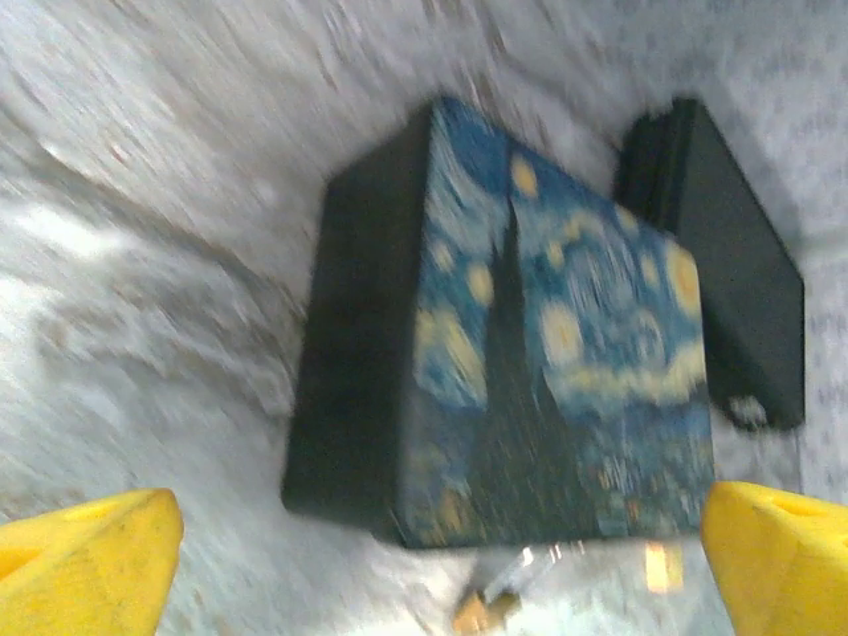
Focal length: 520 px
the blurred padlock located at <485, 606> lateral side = Right.
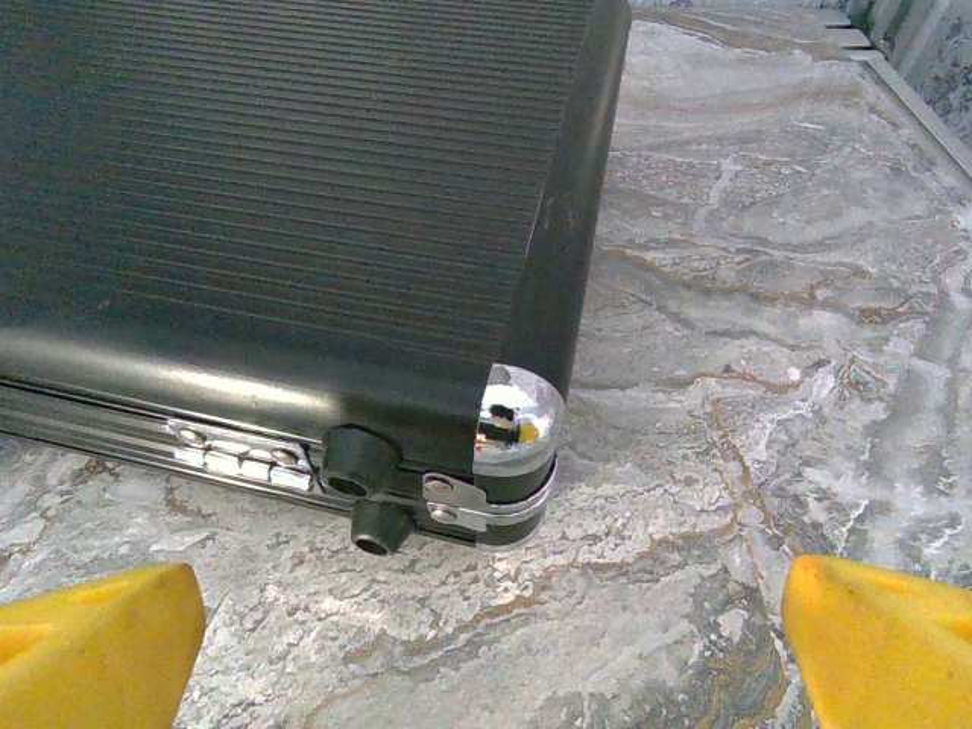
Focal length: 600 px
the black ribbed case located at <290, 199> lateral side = Left.
